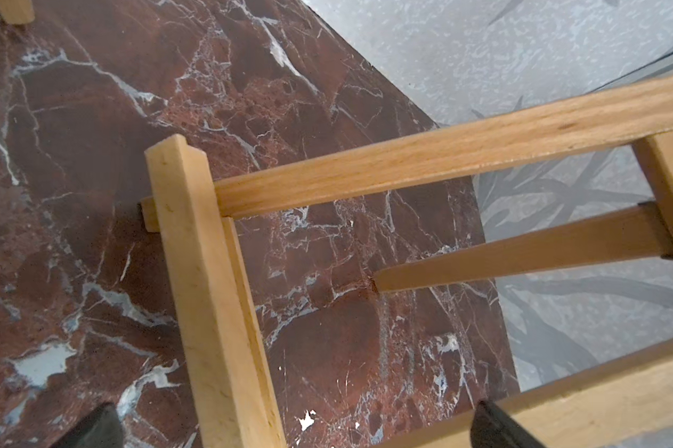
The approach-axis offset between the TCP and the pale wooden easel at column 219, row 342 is 5 cm.
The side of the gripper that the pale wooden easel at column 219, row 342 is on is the left.
